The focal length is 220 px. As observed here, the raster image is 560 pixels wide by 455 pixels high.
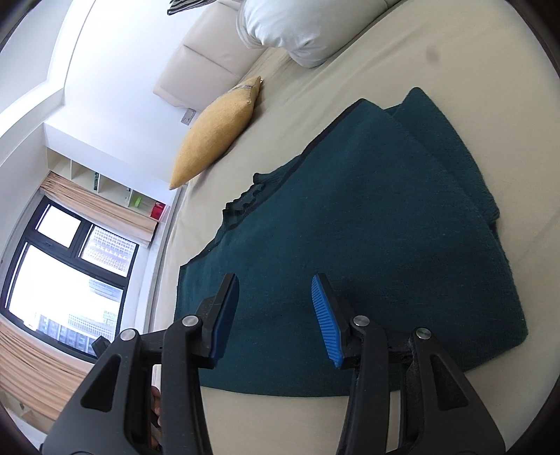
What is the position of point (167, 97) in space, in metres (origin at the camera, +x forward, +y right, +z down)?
(1.629, -1.011, -1.225)

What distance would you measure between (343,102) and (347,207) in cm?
17.6

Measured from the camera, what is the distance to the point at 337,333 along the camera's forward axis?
0.241 feet

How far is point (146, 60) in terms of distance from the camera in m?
1.30

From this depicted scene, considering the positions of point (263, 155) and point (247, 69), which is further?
point (247, 69)

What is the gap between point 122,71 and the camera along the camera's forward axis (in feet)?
4.30

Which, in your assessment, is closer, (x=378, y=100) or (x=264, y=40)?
(x=378, y=100)

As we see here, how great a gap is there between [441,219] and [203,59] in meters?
1.94

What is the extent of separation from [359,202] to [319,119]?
0.18 m

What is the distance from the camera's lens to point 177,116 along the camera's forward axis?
6.139 feet

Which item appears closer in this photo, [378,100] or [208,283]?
[378,100]

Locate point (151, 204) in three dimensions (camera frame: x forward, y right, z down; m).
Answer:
(2.531, -1.611, -0.271)

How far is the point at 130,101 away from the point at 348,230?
2.47 meters

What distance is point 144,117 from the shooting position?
1.79 meters

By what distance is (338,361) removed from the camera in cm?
6.5

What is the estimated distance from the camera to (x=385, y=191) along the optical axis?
145 millimetres

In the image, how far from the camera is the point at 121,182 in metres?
2.05
